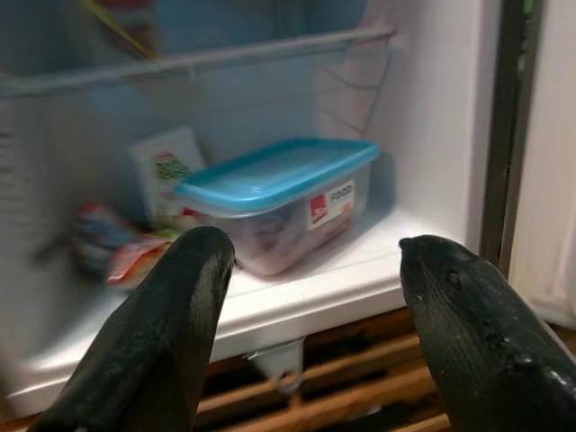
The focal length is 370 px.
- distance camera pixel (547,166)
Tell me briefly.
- Pixel (547,166) lies at roughly 0.215 m from the camera.
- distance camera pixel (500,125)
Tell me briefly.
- Pixel (500,125) lies at roughly 0.244 m from the camera.
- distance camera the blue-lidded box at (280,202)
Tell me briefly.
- The blue-lidded box at (280,202) lies at roughly 0.287 m from the camera.
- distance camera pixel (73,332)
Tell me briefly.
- Pixel (73,332) lies at roughly 0.272 m from the camera.
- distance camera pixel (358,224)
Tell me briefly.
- Pixel (358,224) lies at roughly 0.365 m from the camera.
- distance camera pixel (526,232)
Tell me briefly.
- Pixel (526,232) lies at roughly 0.240 m from the camera.
